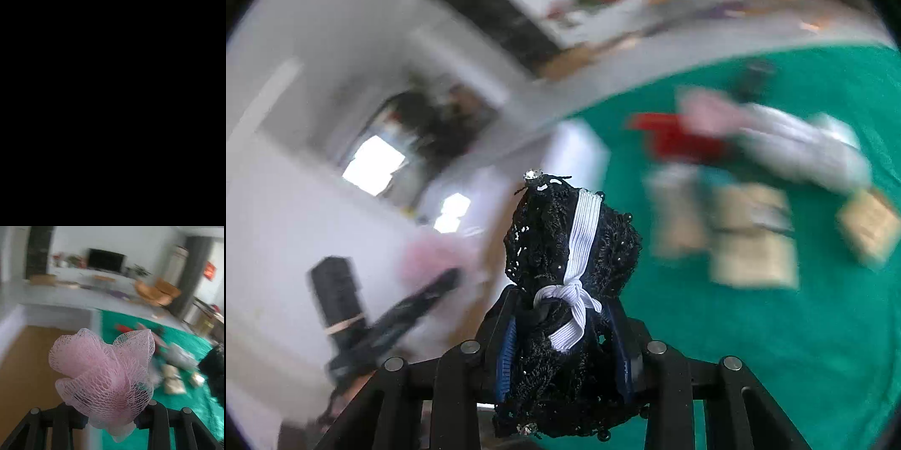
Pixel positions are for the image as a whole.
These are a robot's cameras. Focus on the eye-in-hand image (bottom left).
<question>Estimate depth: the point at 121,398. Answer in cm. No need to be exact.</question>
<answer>7 centimetres</answer>
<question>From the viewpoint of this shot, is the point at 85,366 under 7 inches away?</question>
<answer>yes</answer>
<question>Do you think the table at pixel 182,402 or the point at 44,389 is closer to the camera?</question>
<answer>the point at 44,389</answer>
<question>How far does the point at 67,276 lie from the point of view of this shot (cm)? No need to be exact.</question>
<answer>245 centimetres</answer>
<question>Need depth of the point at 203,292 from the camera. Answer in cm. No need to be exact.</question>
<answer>192 centimetres</answer>
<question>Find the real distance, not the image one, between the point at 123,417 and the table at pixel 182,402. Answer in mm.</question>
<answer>360 millimetres</answer>
